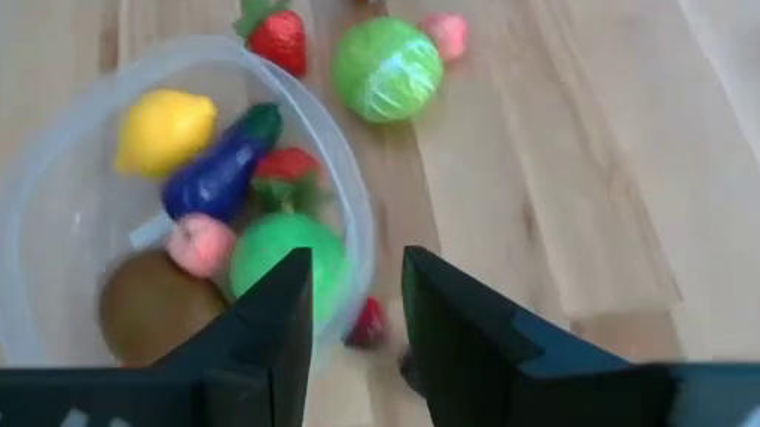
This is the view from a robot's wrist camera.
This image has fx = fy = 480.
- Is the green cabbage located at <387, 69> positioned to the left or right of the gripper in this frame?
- right
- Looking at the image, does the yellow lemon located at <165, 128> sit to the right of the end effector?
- no
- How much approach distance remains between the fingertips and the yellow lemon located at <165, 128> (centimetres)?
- approximately 13.2 centimetres
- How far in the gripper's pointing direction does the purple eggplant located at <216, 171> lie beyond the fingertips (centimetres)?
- approximately 11.5 centimetres
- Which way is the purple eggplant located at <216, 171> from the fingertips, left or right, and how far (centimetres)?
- left: 5.7 centimetres
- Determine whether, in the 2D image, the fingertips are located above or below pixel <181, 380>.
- above
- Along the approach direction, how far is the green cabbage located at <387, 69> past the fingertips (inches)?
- approximately 4.8 inches
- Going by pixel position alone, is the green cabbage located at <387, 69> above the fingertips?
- yes
